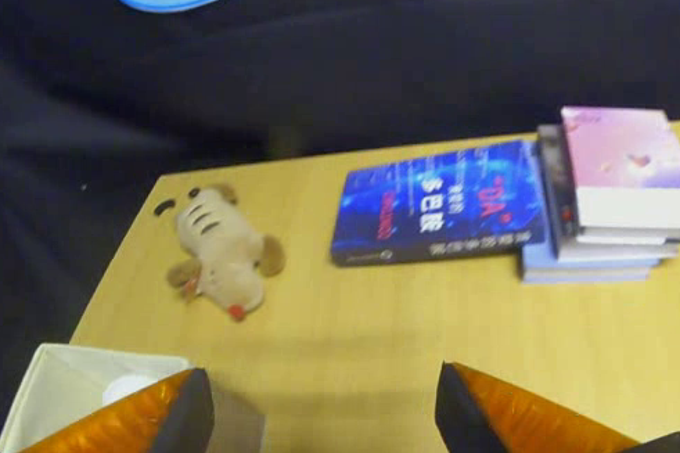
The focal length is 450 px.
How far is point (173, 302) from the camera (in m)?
0.626
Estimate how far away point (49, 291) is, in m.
0.948
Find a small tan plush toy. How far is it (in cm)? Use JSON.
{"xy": [230, 266], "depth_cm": 58.1}
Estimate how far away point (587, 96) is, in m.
0.712
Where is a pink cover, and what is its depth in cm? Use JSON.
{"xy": [623, 148], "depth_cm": 50.5}
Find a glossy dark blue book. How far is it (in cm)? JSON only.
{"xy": [445, 204], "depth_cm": 56.4}
